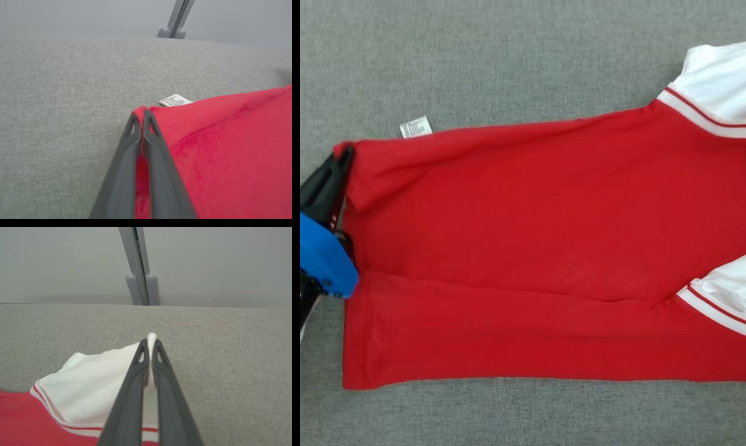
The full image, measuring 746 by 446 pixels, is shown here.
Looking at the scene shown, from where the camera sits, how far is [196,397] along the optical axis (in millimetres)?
162

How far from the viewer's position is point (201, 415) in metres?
0.152

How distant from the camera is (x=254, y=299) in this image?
48.0cm

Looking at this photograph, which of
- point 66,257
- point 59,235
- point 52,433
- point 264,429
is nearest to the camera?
point 264,429

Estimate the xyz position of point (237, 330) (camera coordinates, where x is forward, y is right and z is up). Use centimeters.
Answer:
(20.6, 13.1, 0.9)

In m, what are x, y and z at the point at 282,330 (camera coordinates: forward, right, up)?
(0.197, 0.193, 0.009)

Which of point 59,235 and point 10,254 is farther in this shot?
point 10,254

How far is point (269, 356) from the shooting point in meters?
0.176

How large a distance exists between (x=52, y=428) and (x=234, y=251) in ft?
1.662

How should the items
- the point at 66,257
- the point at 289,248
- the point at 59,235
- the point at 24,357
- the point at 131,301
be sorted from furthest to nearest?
1. the point at 131,301
2. the point at 66,257
3. the point at 59,235
4. the point at 289,248
5. the point at 24,357

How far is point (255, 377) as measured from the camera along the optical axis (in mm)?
165

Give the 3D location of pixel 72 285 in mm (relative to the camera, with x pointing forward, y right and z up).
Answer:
(596, -294, 203)

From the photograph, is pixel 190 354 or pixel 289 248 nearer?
pixel 190 354

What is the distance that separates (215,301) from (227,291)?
58 mm

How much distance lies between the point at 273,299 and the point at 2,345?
2.333 feet

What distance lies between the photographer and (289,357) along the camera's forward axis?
0.565 feet

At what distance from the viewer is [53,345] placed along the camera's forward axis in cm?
23.5

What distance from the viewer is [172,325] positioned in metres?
0.226

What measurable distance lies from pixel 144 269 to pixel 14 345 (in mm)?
388

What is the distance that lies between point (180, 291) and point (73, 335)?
15.73 inches

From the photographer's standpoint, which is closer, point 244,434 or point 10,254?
point 244,434

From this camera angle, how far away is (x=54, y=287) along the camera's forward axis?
0.630 m

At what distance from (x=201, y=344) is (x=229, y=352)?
0.118ft
